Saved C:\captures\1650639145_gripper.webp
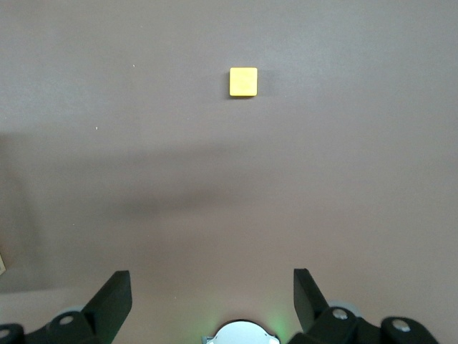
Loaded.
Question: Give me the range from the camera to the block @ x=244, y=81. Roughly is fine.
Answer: around 0.51 meters

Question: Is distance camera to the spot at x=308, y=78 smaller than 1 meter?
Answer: yep

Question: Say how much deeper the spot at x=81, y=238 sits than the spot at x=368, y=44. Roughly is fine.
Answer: around 0.13 meters

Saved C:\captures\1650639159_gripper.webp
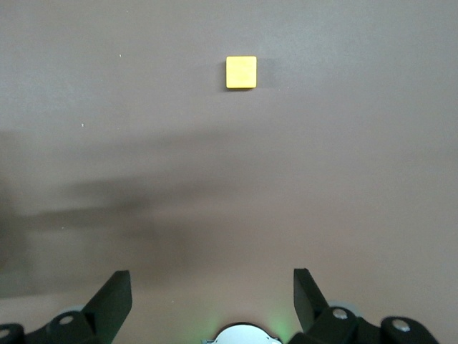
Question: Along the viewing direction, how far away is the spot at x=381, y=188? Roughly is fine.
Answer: around 0.56 meters

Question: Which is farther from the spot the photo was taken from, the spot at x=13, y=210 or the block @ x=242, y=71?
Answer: the spot at x=13, y=210

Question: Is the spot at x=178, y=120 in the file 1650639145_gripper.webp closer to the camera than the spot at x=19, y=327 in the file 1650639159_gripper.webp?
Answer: nope

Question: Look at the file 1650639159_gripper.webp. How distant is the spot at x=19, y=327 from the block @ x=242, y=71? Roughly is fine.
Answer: around 0.44 meters

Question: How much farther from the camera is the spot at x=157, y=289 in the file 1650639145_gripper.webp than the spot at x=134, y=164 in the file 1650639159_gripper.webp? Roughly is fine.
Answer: 0.12 meters

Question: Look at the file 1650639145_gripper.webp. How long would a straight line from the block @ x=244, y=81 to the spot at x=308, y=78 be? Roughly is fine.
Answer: around 0.14 meters

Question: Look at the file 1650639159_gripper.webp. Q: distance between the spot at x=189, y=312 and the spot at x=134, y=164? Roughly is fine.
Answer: around 0.38 meters

